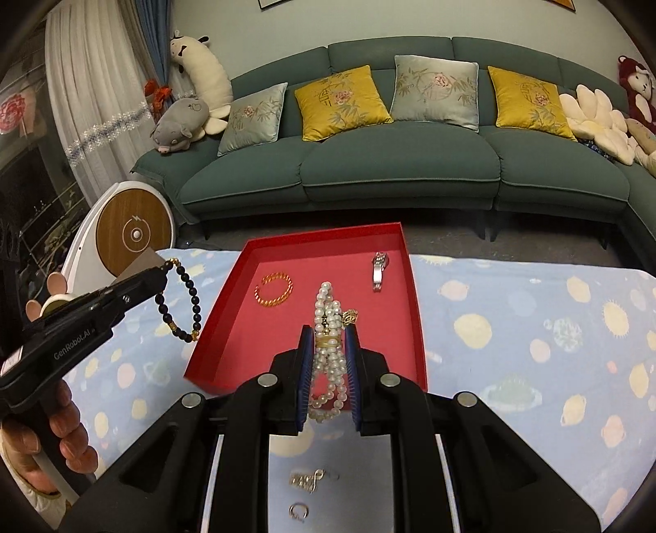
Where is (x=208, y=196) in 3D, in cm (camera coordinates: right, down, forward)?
(-54.9, -32.0, 103.3)

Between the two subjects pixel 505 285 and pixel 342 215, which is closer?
pixel 505 285

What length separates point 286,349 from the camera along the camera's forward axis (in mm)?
283

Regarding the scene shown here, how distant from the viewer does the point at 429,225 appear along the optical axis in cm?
101.8

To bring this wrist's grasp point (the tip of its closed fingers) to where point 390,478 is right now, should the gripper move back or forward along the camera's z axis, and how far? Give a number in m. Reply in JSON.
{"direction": "forward", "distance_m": 0.025}

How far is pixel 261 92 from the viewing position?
114.3 centimetres

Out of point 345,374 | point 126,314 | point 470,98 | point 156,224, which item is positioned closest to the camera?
point 345,374

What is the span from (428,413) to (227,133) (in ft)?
5.028

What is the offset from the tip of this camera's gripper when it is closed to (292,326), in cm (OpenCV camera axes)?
(-4.6, 3.9, 17.7)

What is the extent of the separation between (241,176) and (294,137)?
38.7cm

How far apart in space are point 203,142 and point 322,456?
1.541 m

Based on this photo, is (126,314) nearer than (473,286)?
No

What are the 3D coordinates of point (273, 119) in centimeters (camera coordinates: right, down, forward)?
(-28.0, -74.8, 111.7)

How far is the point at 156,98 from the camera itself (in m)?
1.106

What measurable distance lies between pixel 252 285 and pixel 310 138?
0.911m

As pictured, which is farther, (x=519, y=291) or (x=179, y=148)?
(x=179, y=148)

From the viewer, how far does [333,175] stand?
82.2 cm

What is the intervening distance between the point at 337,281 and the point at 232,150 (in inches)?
48.17

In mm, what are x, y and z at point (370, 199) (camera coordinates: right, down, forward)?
(147, -235, 857)

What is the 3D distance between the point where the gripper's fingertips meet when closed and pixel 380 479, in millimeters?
156

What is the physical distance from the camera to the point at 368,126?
3.198 feet

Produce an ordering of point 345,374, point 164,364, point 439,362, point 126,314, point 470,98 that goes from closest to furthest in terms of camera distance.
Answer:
1. point 345,374
2. point 439,362
3. point 164,364
4. point 126,314
5. point 470,98

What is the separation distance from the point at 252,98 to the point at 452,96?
104.3 cm

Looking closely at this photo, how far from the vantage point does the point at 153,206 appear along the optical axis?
3.329ft

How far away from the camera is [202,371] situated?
0.249 m

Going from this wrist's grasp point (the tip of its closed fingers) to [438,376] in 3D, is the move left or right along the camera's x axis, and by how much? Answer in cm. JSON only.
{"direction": "right", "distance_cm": 10.9}

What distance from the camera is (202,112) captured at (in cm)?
112.3
